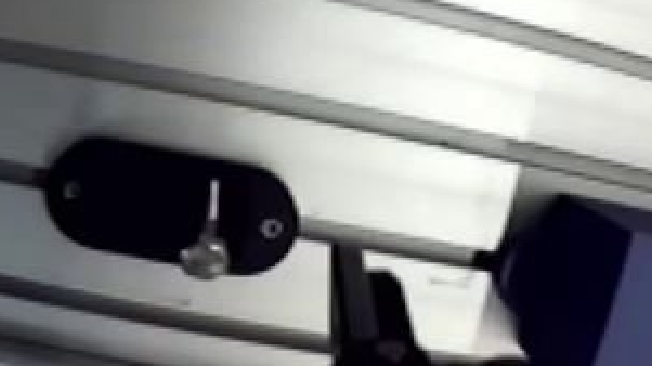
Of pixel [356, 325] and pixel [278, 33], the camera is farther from pixel [278, 33].
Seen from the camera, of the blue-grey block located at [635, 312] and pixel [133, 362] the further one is pixel [133, 362].
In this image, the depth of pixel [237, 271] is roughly thirty-three centimetres.
